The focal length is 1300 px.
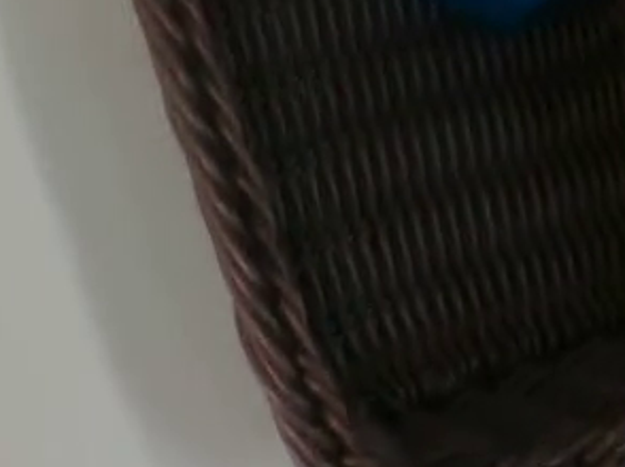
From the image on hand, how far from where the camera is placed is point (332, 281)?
36.5cm

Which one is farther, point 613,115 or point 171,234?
point 613,115

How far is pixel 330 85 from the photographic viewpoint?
38.2 centimetres

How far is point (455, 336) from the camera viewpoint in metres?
0.370

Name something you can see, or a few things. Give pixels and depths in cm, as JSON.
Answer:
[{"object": "basket", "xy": [239, 247], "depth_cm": 29.6}]

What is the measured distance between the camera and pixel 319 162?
0.374m

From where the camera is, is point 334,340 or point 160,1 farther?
point 334,340

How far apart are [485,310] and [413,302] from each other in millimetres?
22

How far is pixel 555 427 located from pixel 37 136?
0.161 meters

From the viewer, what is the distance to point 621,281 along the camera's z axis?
0.390 meters

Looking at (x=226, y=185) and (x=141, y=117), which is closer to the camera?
(x=226, y=185)

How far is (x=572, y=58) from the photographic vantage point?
1.336 feet

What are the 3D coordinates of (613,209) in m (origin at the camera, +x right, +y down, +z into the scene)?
(0.092, -0.008, 0.396)

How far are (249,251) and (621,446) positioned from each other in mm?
101

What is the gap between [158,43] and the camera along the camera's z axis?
1.006ft

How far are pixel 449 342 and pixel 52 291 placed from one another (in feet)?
0.363

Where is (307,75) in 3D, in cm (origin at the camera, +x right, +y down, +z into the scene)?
(-0.2, -4.6, 38.1)

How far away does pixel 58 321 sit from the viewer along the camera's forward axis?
0.352m
